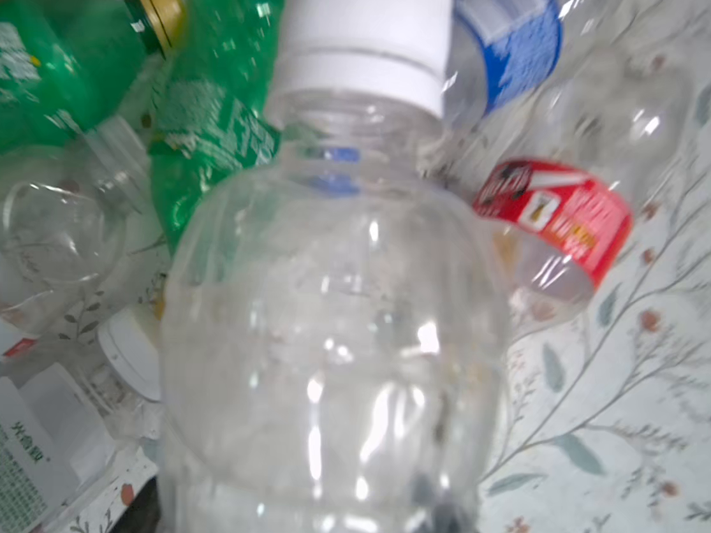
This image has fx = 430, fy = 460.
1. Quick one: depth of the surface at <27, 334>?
About 16 cm.
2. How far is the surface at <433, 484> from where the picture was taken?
Approximately 7 cm.
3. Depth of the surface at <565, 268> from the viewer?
Maybe 18 cm.
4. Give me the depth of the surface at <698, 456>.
Looks like 25 cm.
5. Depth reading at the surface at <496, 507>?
The camera is 23 cm from the surface at <496, 507>.
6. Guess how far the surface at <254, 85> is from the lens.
Its depth is about 17 cm.
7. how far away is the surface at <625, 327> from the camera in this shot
Depth: 25 cm.
